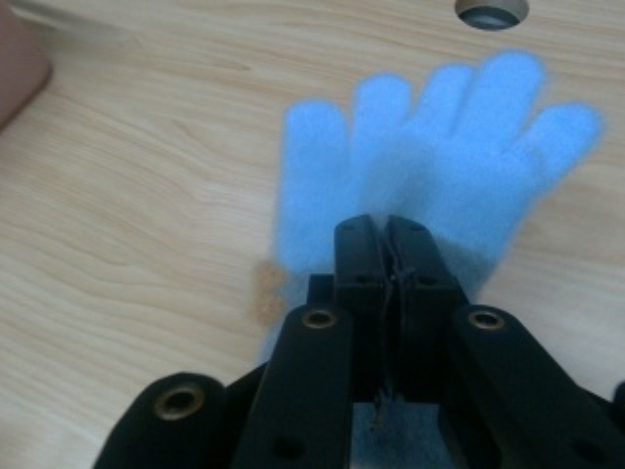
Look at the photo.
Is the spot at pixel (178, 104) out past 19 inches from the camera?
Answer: no
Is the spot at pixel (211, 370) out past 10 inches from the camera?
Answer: no
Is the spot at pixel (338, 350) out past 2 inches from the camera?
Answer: yes
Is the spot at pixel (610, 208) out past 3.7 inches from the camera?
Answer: yes
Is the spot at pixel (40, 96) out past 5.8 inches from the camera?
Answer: yes
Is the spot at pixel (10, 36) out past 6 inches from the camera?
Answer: yes
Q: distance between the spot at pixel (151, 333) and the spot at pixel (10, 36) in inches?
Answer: around 8.7 inches
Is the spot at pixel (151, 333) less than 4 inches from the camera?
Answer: no
